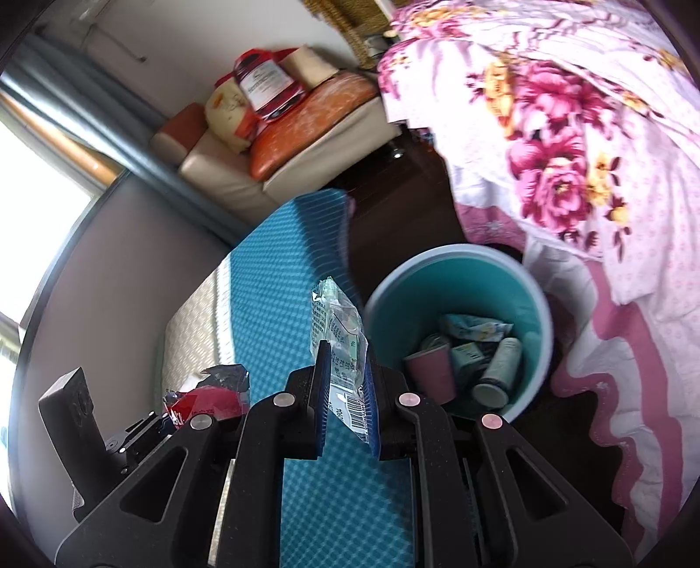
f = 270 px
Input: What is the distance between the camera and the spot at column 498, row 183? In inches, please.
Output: 12.9 in
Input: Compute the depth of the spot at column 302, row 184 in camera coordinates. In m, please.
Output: 1.106 m
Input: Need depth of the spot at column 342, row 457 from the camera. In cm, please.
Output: 22.2 cm
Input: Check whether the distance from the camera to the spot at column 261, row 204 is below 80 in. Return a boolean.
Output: True
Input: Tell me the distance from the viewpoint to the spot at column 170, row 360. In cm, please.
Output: 54.4 cm
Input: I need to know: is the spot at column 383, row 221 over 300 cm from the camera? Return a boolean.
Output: False
